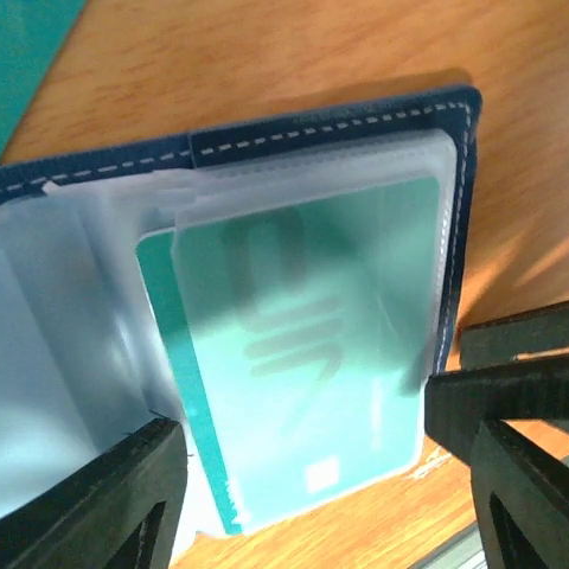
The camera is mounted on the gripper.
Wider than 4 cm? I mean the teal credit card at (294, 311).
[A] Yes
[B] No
A
